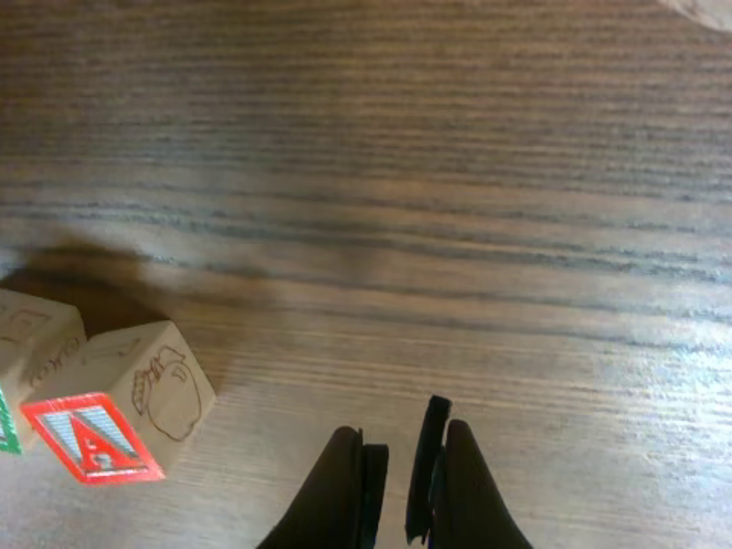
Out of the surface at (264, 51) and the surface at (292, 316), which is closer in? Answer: the surface at (264, 51)
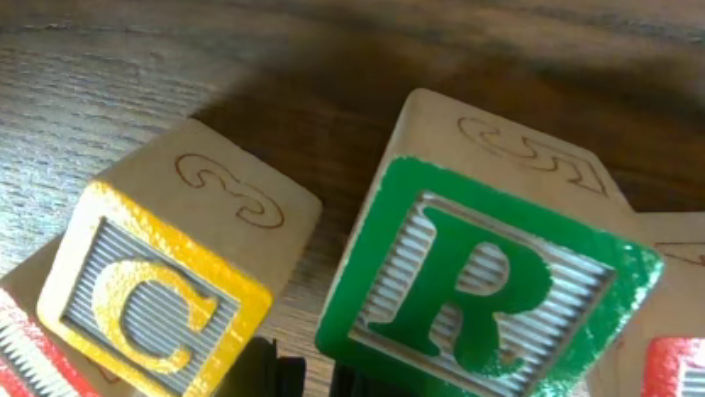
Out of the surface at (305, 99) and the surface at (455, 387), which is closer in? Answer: the surface at (455, 387)
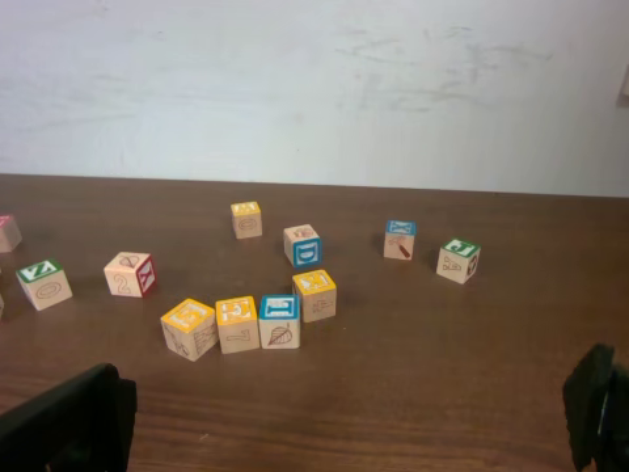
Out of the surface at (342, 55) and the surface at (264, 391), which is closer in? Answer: the surface at (264, 391)
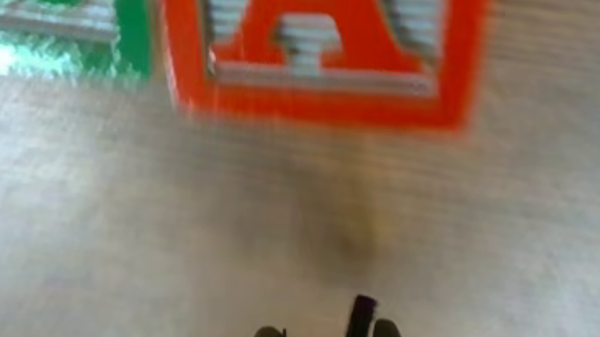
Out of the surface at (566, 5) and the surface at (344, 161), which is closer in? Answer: the surface at (566, 5)
